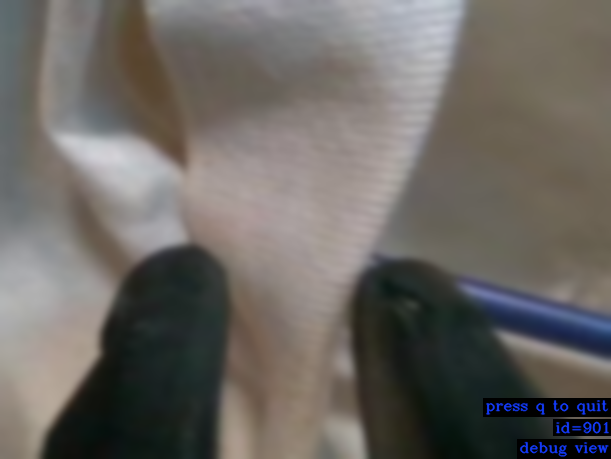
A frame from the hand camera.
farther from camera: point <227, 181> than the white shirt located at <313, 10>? yes
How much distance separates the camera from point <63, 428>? Close to 6.6 cm.
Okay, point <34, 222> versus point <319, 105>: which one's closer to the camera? Point <319, 105> is closer to the camera.
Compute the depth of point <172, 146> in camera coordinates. Roughly 11.2 cm from the viewpoint.
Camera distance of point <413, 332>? I'd estimate 8.1 cm.
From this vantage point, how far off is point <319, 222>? That's 9.6 cm.
